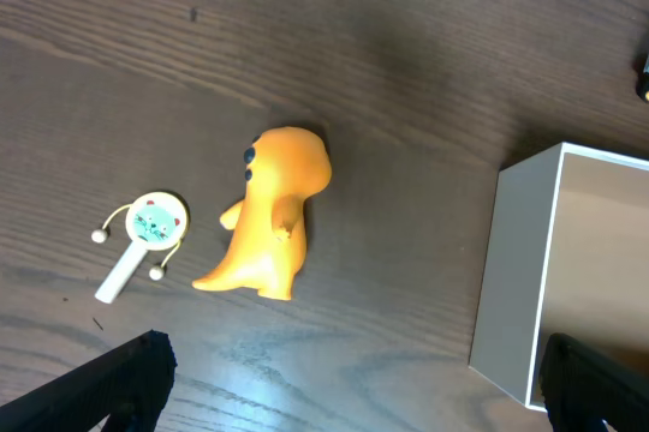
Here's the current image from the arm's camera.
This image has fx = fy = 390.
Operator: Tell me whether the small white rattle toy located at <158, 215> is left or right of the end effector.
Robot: left
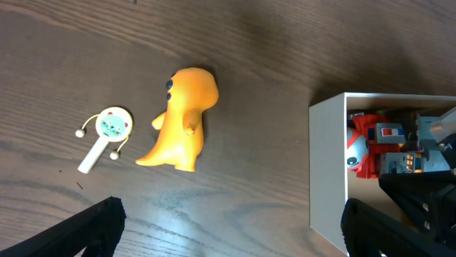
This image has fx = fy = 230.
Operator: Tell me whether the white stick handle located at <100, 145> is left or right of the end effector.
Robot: left
